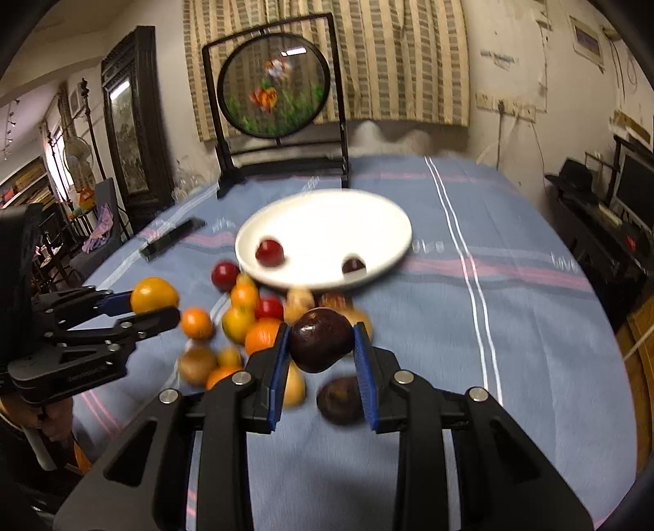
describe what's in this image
A black gripper holds a dark round fruit above a blue-covered table with a white plate, a pile of assorted fruit and a framed round decoration, in a cluttered room.
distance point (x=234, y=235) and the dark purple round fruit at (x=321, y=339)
36 cm
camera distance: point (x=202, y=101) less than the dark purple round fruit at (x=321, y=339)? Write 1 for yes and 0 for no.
0
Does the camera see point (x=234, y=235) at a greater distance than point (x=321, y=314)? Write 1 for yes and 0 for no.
1
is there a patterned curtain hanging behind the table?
Yes, a striped beige curtain hangs on the wall behind it.
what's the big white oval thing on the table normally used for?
Serving or holding food
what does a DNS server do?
Translates domain names to IP addresses
